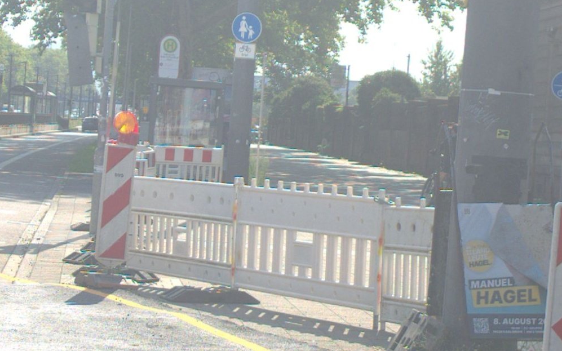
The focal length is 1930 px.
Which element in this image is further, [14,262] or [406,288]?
[14,262]

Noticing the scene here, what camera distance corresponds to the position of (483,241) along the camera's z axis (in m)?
11.7

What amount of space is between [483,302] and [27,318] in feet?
14.9

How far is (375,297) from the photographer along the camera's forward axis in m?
15.8

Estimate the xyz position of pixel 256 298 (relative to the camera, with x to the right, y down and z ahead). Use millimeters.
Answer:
(-214, 1081, 17142)

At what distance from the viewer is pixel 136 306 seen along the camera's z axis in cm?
1611

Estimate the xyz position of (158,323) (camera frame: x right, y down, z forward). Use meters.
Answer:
(-0.93, 1.11, 14.61)

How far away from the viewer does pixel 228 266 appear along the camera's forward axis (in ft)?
58.3

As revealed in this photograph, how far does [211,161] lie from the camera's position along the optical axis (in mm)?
39808

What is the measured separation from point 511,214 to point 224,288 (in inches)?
306

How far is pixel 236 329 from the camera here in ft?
47.3

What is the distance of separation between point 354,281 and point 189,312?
4.95ft

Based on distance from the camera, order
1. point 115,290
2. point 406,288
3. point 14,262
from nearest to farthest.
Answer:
point 406,288
point 115,290
point 14,262

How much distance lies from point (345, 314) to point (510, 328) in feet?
19.1

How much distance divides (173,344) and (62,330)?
43.2 inches

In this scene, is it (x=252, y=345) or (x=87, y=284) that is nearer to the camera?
(x=252, y=345)

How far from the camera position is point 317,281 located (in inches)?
647

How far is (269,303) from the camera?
56.1 ft

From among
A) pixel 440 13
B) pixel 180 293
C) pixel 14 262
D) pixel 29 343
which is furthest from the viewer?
pixel 440 13

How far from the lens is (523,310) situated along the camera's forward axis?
11.6 metres

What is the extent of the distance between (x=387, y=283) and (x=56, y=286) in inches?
163

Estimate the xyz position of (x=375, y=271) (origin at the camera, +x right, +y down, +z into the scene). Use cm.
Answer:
(76, 77, 1572)

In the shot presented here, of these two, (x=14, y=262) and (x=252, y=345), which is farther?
(x=14, y=262)
